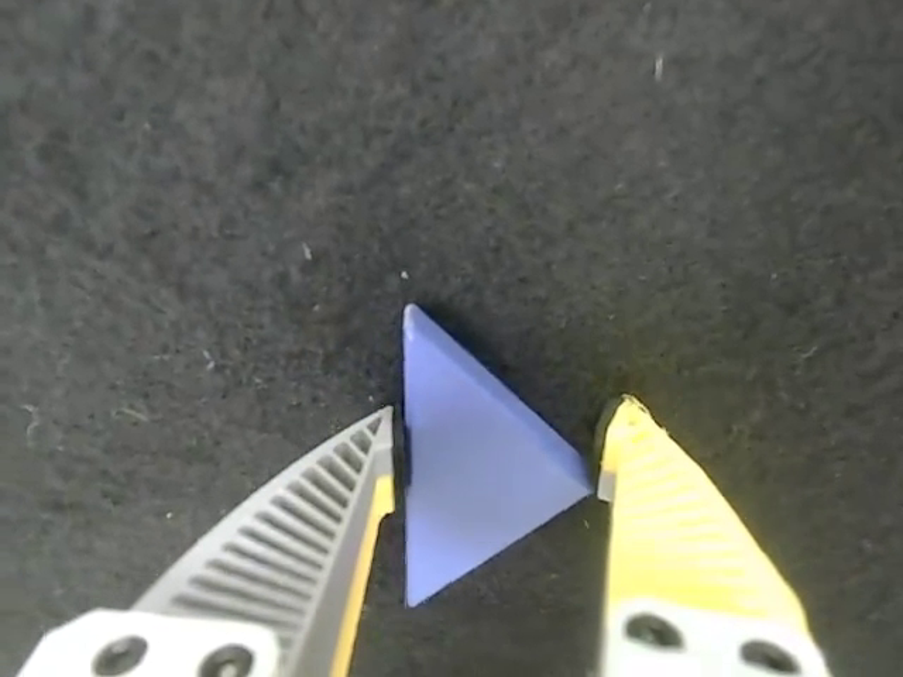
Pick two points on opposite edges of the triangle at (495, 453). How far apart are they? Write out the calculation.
Real size ≈ 3.2 cm
Opposite edges: (409, 455), (575, 453)
Size in pixels = sqrt((575 - 409)^2 + (455 - 453)^2) = 166 px
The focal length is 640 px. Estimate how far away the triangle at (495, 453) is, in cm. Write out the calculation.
Distance = focal length * real size / size in pixels = 640 * 3.2 / 166 = 12.3 cm
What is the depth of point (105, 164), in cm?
10.4
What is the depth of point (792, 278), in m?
0.110
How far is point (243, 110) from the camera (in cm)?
9.9
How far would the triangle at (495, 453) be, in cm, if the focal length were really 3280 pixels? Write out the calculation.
Distance = focal length * real size / size in pixels = 3280 * 3.2 / 166 = 63.2 cm
